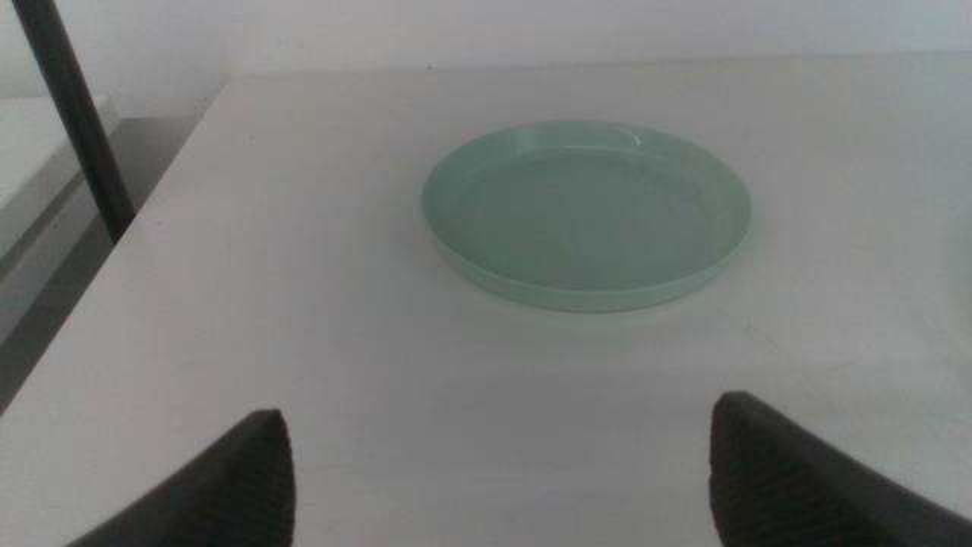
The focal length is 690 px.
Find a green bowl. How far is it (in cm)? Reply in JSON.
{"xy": [586, 213], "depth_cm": 41.4}
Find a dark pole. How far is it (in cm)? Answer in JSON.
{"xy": [76, 123], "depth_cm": 38.2}
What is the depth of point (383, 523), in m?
0.254
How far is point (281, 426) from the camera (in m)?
0.113
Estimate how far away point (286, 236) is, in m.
0.407
